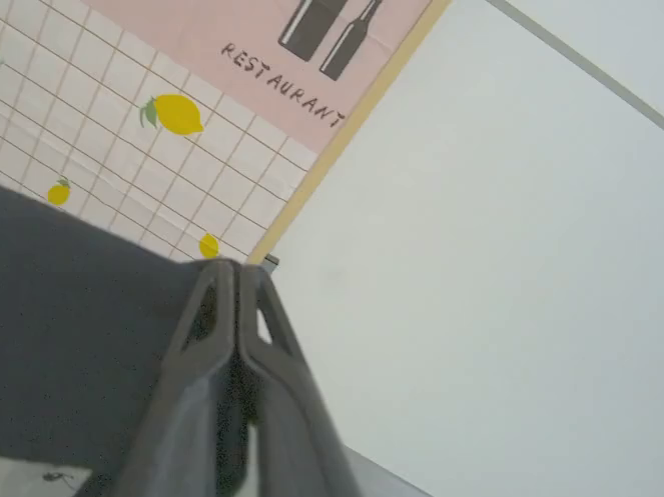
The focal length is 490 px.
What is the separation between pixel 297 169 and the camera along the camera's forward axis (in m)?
0.638

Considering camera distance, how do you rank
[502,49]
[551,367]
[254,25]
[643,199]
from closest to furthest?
[254,25]
[502,49]
[643,199]
[551,367]

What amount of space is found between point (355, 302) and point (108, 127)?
20.70 inches

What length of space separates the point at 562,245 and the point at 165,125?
64.7 centimetres

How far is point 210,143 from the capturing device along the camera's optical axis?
0.618m

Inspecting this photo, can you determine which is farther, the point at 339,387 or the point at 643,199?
the point at 339,387

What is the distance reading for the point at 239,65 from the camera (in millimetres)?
582

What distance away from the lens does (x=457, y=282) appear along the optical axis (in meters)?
0.904

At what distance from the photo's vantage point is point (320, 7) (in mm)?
567

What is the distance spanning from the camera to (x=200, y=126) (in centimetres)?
60.9

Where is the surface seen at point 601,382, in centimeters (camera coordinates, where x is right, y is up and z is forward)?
(46.3, -23.5, 99.2)

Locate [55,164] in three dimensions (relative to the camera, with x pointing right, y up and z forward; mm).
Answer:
(-380, 117, 619)

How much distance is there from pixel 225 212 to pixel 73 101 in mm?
251

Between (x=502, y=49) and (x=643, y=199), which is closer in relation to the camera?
(x=502, y=49)

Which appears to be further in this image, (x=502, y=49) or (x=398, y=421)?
(x=398, y=421)

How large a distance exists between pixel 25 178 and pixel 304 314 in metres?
0.535

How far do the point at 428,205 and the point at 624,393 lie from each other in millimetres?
506

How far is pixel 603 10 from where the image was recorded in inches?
28.53

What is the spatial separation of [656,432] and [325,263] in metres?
0.683

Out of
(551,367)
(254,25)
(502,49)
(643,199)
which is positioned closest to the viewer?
(254,25)

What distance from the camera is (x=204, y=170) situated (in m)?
0.632

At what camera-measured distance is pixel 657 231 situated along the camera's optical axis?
86.8 cm

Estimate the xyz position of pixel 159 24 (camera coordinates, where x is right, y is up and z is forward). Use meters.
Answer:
(-0.203, 0.272, 0.556)
